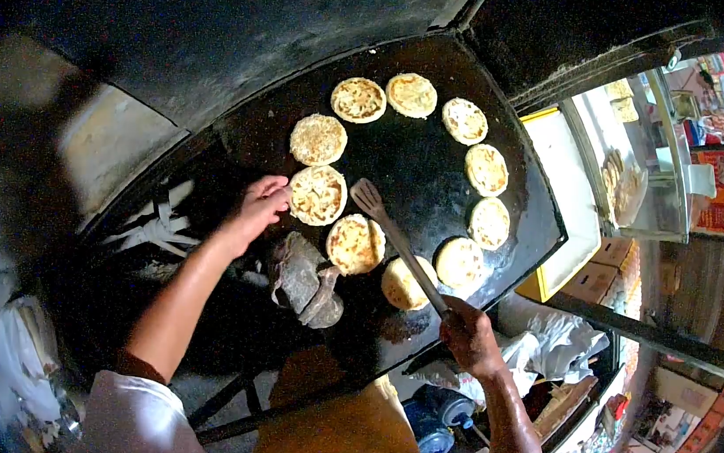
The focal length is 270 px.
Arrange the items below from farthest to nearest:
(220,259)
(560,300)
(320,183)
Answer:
(560,300) > (320,183) > (220,259)

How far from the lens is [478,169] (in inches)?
19.60

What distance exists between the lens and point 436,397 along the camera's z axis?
3.678 ft

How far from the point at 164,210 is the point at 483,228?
0.77 metres

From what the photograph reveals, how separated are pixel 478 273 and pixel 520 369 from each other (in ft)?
2.84

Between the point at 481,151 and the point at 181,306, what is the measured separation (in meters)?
0.58

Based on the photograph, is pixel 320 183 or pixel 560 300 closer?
pixel 320 183

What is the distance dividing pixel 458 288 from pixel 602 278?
1277mm

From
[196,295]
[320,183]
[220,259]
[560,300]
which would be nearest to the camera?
[196,295]

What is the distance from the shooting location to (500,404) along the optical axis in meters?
0.28

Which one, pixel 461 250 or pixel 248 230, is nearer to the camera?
pixel 248 230

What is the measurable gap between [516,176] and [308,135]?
44.6 centimetres

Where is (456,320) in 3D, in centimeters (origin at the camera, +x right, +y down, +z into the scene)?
(13.6, 13.4, 35.5)

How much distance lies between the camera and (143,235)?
610mm

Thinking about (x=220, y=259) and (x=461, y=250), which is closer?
(x=220, y=259)

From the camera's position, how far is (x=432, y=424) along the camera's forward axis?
43.28 inches

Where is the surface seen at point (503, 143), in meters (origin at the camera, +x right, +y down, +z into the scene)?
(0.315, -0.188, 0.524)

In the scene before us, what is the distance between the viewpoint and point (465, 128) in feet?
1.64

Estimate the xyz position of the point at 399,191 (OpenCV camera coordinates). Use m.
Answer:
(0.067, -0.064, 0.486)

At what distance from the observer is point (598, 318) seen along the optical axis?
82.2cm

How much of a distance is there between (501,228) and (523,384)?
1.05 metres

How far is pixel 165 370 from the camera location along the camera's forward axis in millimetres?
231

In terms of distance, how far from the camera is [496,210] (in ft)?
1.65
